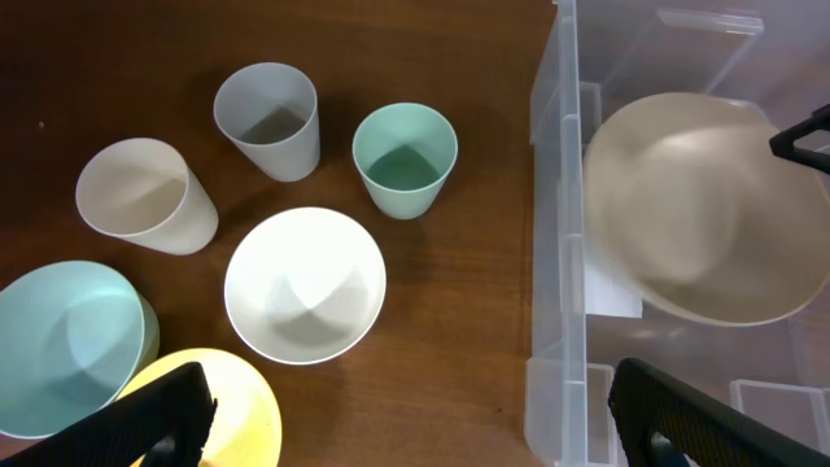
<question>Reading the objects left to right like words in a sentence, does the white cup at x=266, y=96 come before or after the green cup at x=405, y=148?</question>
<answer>Before</answer>
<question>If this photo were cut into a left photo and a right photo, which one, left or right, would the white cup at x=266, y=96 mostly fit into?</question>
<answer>Left</answer>
